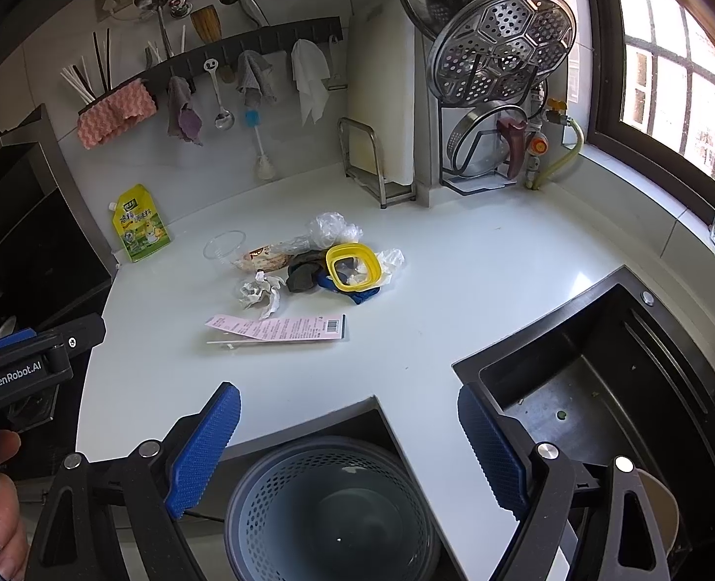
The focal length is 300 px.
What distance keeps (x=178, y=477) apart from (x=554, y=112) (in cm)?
73.3

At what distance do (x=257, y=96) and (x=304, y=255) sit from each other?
354 millimetres

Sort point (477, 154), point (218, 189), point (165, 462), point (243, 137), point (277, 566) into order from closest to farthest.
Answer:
point (165, 462) → point (277, 566) → point (477, 154) → point (243, 137) → point (218, 189)

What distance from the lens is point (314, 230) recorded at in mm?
420

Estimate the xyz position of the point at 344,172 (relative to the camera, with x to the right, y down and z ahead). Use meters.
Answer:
(-0.031, -0.308, 0.747)

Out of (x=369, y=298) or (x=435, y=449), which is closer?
(x=435, y=449)

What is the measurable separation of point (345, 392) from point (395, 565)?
14.60 inches

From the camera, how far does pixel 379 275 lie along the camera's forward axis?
0.410 m

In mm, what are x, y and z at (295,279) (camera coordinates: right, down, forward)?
(-90, -16, 431)

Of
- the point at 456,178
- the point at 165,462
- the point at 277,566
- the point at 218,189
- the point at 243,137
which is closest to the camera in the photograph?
the point at 165,462

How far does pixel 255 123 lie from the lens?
1.904ft

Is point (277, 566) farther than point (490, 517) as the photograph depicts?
Yes

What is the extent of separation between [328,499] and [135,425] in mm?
383

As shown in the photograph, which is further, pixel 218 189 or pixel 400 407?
pixel 218 189

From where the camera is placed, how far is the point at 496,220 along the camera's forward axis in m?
0.537

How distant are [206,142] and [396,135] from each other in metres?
0.430

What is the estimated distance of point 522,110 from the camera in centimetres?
41.0

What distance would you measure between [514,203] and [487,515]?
59.3 centimetres

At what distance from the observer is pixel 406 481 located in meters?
0.302

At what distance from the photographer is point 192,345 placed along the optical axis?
1.306ft

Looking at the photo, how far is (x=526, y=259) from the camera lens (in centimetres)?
44.9

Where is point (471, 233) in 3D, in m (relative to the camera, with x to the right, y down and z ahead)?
(0.204, -0.105, 0.512)

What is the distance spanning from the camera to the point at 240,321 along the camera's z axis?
40.0 cm
